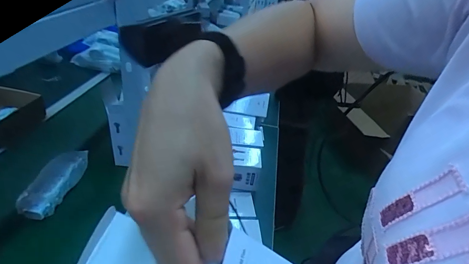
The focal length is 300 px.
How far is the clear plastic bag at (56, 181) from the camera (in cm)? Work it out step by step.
Endpoints: (86, 150), (28, 218)
True size ≈ 20.1 cm
Size in the image = √((86 − 28)² + (218 − 150)²) = 89 px
Distance from the camera = focal length × true size ÷ size in the image = 300 × 20.1 ÷ 89 = 67.8 cm
